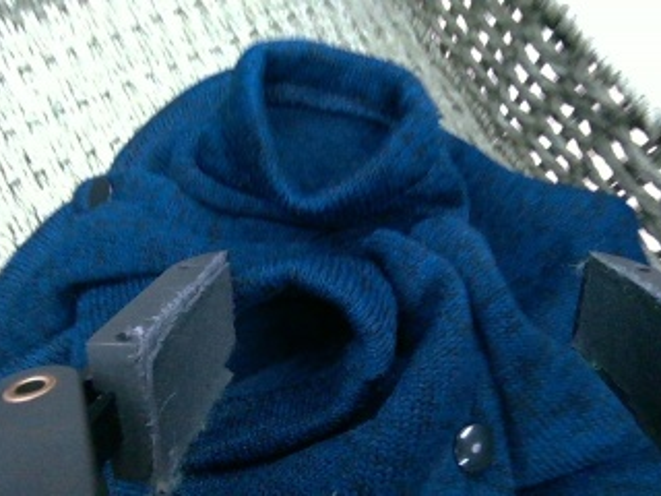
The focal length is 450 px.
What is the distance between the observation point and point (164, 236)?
14.3cm

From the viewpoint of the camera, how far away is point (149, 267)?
0.135 metres

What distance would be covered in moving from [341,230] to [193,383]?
0.283 feet

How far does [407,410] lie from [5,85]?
0.220 m

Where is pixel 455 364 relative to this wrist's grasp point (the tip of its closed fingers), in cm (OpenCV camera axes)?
(1.5, 2.4, 0.5)

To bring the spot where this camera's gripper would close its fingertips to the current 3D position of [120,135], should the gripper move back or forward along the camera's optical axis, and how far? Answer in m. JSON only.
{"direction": "forward", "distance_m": 0.088}

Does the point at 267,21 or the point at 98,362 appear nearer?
the point at 98,362

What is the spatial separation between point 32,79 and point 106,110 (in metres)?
0.038

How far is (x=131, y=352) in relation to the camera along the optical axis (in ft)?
0.211

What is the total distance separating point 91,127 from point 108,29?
2.01 inches

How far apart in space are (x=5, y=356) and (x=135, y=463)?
0.303 ft

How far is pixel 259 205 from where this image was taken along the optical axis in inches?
6.19

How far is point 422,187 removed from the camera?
0.149 m

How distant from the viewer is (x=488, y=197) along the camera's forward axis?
16.5 centimetres

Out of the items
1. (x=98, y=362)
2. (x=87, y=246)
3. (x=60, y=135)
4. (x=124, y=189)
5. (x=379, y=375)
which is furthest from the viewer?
(x=60, y=135)

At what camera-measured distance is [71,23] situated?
21.7cm

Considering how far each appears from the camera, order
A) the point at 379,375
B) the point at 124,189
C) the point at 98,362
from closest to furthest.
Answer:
the point at 98,362 < the point at 379,375 < the point at 124,189

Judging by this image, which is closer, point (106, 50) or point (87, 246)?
point (87, 246)

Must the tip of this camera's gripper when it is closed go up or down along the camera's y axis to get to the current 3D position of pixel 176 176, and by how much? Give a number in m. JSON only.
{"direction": "up", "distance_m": 0.033}

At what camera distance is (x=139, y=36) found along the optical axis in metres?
0.214

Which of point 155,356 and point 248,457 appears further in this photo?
point 248,457

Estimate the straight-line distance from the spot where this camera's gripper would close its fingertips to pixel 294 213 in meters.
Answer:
0.052

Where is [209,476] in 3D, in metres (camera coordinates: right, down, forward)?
(-0.029, 0.056, 0.112)

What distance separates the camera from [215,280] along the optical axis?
8.9 cm

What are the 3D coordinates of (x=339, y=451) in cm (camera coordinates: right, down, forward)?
(0.3, 5.3, 11.6)

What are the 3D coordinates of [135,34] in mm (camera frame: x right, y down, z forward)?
(-90, -99, 214)

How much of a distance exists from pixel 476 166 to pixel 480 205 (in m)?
0.016
